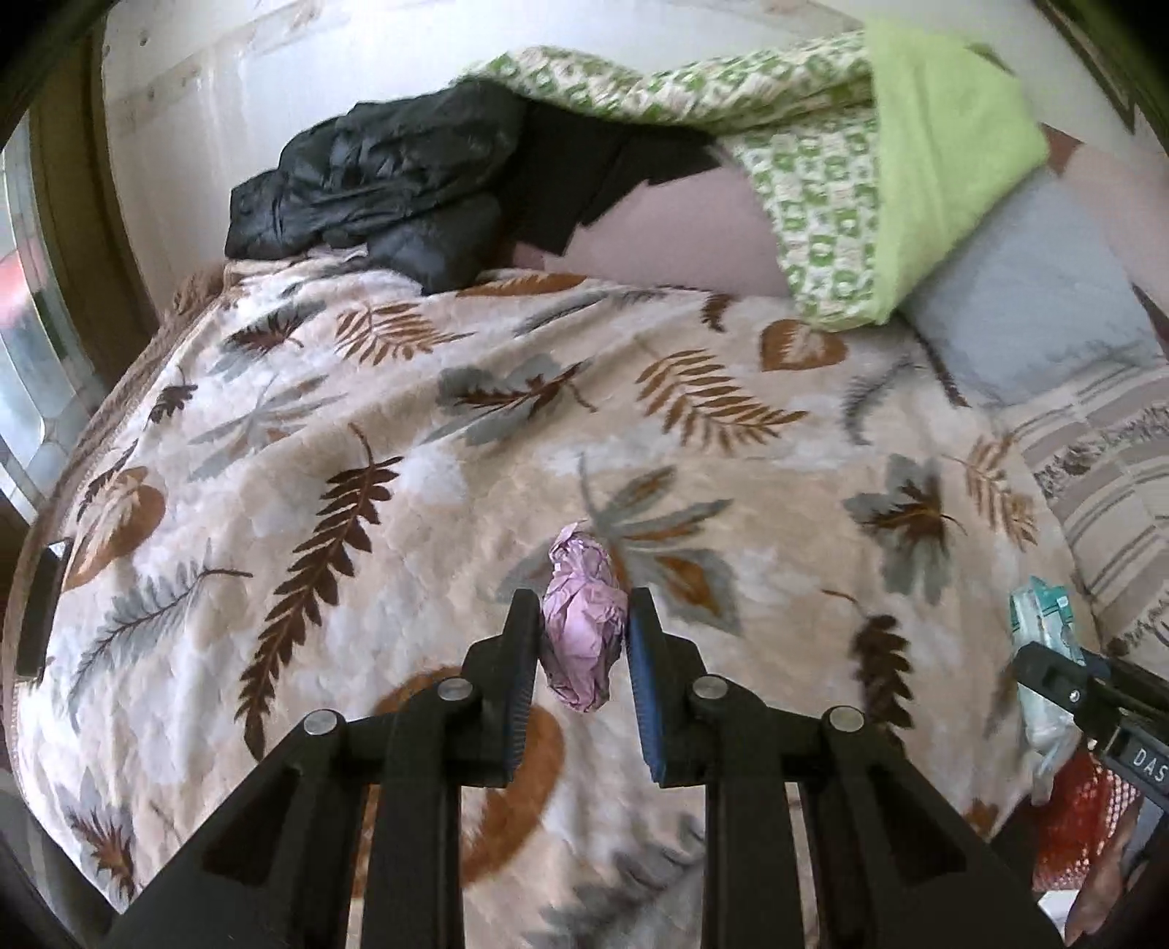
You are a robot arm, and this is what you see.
<question>Any idea how wide the pink wrapper located at column 586, row 607 is, in cm? Just the number.</question>
<answer>2.0</answer>
<question>Find the distance between the leaf-patterned bedspread located at column 330, row 496 and the camera. Report lengths in cm. Just the number.</question>
<answer>28.5</answer>
